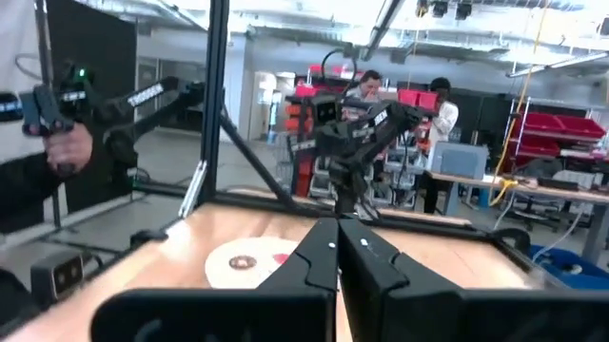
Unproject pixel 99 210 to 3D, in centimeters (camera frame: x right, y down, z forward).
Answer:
(-183.1, 33.7, 272.1)

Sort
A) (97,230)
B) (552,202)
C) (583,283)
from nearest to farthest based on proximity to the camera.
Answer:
1. (583,283)
2. (97,230)
3. (552,202)

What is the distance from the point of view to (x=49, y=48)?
82.62 inches

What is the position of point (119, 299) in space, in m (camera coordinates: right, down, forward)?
(-0.022, 0.015, 0.036)

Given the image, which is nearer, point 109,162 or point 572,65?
point 109,162

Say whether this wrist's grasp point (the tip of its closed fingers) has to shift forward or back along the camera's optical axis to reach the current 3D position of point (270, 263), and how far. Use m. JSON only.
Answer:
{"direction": "forward", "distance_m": 0.390}

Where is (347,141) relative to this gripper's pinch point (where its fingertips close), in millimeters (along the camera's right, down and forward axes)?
(66, -76, 456)

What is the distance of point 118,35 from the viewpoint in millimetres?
2647

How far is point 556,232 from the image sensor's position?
10.737 feet

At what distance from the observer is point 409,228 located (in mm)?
754

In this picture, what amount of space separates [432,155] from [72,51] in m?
2.726

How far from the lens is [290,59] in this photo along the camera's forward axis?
4.561m

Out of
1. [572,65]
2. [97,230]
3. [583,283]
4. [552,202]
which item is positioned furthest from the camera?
[572,65]

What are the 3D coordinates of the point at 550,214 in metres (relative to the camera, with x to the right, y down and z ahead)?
(2.767, 0.473, 3.464)

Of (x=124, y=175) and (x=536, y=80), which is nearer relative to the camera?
(x=124, y=175)

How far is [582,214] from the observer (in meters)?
3.353

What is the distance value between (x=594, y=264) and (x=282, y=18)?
14.616 feet

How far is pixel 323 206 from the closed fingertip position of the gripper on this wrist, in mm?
712

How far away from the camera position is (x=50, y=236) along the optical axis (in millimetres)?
2177

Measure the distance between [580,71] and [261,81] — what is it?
447.4cm

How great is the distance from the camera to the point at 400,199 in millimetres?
2264

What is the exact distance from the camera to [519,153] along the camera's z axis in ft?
11.520

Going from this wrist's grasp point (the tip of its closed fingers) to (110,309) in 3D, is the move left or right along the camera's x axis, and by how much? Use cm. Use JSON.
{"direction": "left", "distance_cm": 3.3}

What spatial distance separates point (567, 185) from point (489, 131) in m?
1.834

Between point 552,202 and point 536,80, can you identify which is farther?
point 536,80

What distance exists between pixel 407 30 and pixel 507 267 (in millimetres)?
4518

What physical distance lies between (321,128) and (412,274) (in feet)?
1.751
